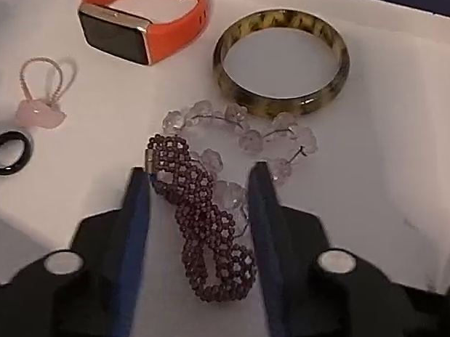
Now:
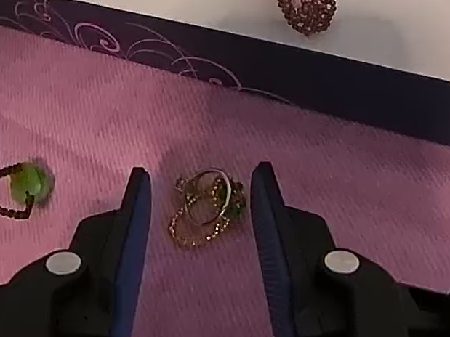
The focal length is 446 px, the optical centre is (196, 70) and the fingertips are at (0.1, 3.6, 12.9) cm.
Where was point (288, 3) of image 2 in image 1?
[199, 274]
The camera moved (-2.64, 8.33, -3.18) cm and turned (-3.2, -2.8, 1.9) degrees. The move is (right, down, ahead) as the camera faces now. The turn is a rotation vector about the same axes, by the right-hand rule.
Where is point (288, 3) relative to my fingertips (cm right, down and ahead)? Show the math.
Same point in image 1: (199, 274)
Lens distortion: large, but it mostly cancels out here
Without the rotation = (199, 274) rotated by (3.2, 2.8, -1.9) degrees = (227, 244)
Disparity in y = 244 - 3 = 241 px
Pixels from centre = 244 - 70 = 174 px
Depth = (focal length × move down - pixels from centre × move ahead) / disparity = (446 × 8.33 - 174 × (-3.18)) / 241 = (3715.18 - (-553.32)) / 241 = 4268.5 / 241 = 17.7 cm
Right of the camera ≈ 3.8 cm
Down from the camera ≈ -2.8 cm
Offset = (right, down, depth) - fingertips = (3.8, -2.8, 17.7) - (0.1, 3.6, 12.9) = (3.7, -6.4, 4.8) cm
Between the fingers? no
